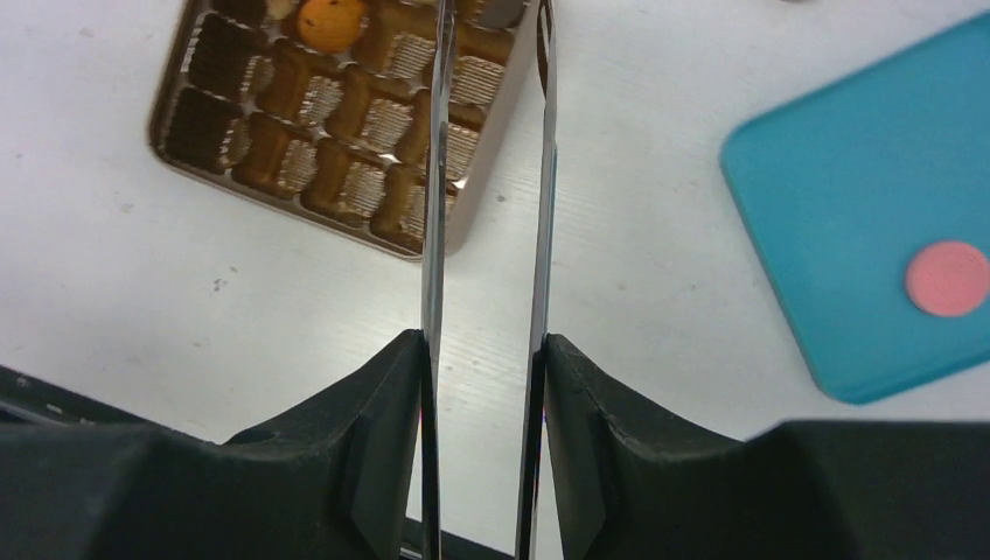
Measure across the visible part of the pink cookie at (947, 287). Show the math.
True span: about 4.4 cm
Endpoints: (947, 242), (947, 316)
Span in the image = 316 - 242 = 74 px
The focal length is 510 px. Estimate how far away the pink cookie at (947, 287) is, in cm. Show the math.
Distance from the camera = focal length * true span / span in the image = 510 * 4.4 / 74 = 30.3 cm
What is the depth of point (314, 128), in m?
0.317
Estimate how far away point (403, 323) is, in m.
0.333
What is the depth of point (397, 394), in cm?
10.3
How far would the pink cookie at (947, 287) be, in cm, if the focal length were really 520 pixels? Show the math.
Distance from the camera = focal length * true span / span in the image = 520 * 4.4 / 74 = 30.9 cm
